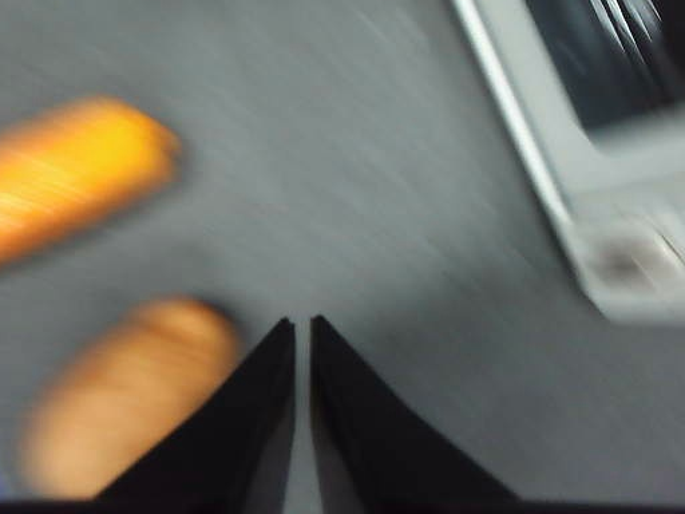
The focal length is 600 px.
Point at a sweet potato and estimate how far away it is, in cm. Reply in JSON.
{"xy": [127, 400], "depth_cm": 24.5}
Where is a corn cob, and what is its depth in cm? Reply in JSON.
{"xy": [22, 201], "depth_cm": 26.2}
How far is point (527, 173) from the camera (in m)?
0.384
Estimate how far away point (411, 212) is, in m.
0.356
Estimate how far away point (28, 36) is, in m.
0.309
